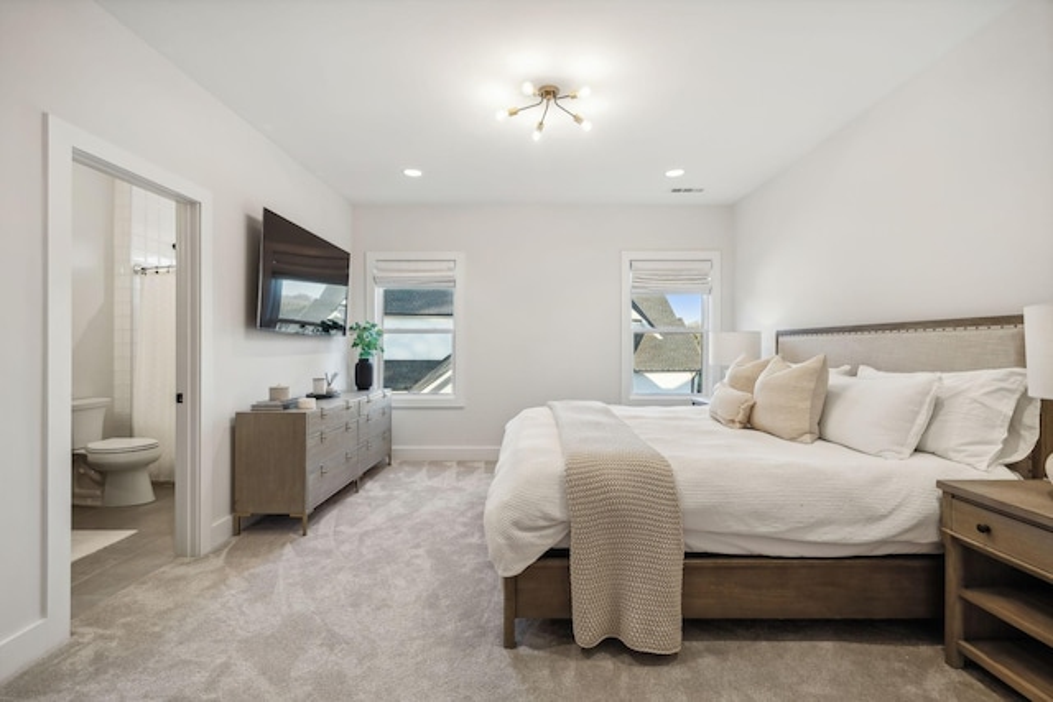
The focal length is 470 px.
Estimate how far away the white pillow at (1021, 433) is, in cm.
189.3
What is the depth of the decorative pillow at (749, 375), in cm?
305.7
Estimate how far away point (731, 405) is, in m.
2.84
